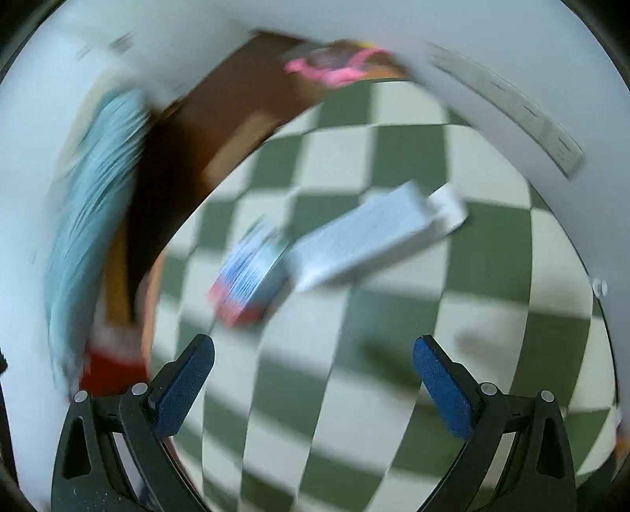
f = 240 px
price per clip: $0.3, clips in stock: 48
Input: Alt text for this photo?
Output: A two-fingered gripper reaches over a green and white checkered surface with a couple of small items on it.
Input: Please tell me the depth of the white box at pixel (365, 240) as seen from the camera.
Output: Its depth is about 16.3 centimeters.
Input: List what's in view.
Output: gripper fingers, checkered surface, white object, red and teal item, light blue cloth, power strip
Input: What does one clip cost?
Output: $0.3
Input: Depth estimate for the surface at (182, 108), please.
Output: Close to 157.7 centimeters.
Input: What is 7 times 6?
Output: 42
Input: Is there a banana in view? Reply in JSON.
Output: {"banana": false}
